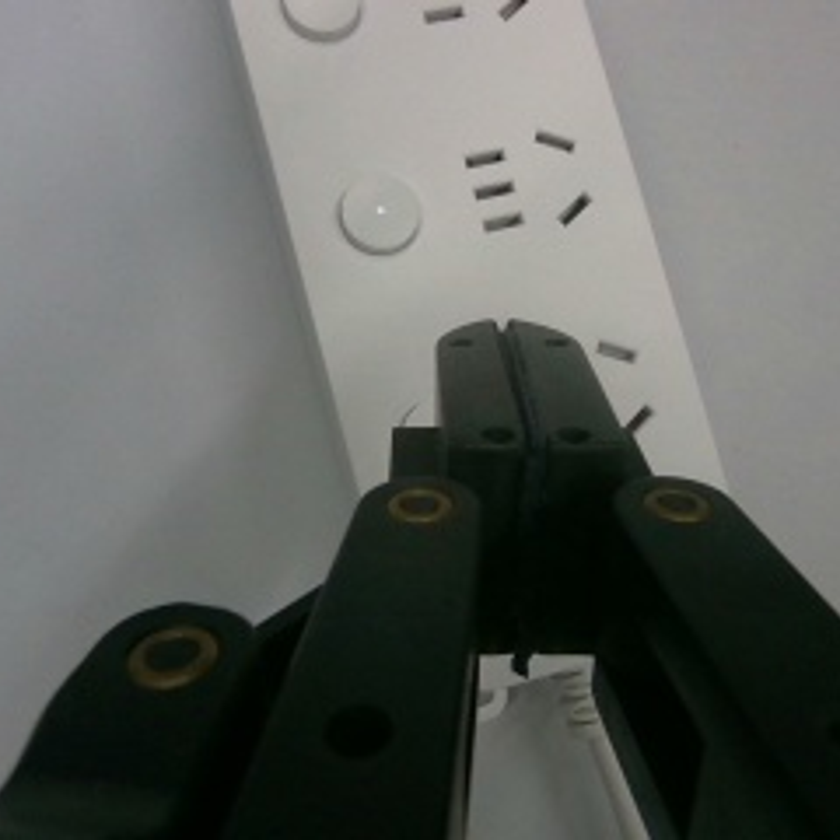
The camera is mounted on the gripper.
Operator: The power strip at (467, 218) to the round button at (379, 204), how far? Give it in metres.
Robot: 0.017 m
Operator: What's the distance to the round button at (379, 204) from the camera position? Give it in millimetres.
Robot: 139 mm
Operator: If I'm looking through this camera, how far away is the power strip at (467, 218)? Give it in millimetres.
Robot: 142 mm
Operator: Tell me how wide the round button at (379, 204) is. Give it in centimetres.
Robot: 1.4 cm
